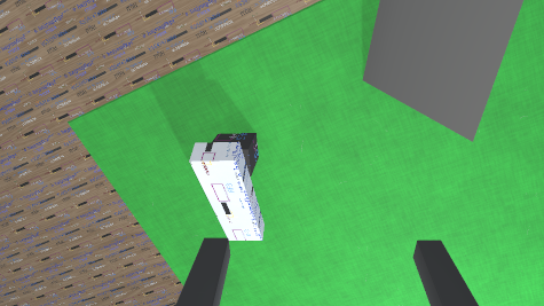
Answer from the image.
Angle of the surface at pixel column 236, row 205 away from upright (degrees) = 64
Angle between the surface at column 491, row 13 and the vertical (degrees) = 21
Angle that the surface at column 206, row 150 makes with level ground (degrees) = 64
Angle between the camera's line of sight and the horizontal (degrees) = 64
